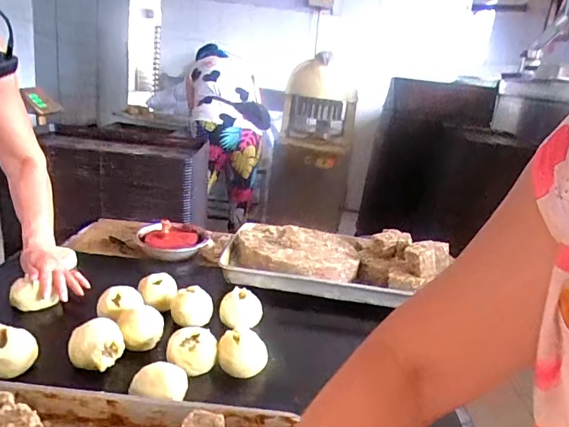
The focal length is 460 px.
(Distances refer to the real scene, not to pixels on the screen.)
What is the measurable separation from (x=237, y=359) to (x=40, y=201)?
0.564m

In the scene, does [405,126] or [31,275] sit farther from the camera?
[405,126]

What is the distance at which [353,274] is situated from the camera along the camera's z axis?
42.92 inches

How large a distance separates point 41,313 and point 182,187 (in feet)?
2.212

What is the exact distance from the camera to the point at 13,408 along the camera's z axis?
0.539 meters

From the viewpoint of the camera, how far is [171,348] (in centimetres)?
72.4

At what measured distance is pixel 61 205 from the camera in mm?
1322

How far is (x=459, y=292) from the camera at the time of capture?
1.079 feet

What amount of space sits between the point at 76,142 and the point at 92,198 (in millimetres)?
315

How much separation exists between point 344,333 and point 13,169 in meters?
0.793

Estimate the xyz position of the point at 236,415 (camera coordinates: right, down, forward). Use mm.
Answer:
(-63, 267, 602)

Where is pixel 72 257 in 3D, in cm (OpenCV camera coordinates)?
(-48.0, 9.9, 103.6)

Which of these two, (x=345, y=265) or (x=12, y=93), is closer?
(x=12, y=93)

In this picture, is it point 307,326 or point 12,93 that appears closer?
point 12,93

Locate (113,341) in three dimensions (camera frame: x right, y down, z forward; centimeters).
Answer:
(-26.8, 20.1, 71.6)

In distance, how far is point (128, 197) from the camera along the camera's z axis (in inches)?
54.63

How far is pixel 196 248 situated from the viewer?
44.56 inches

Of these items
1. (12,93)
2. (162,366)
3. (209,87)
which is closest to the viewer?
(162,366)

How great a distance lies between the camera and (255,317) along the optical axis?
2.884 feet

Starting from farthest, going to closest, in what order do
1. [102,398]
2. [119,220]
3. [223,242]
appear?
[119,220] → [223,242] → [102,398]

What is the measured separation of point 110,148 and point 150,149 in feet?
0.459

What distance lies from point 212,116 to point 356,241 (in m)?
1.543

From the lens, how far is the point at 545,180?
26.6 cm
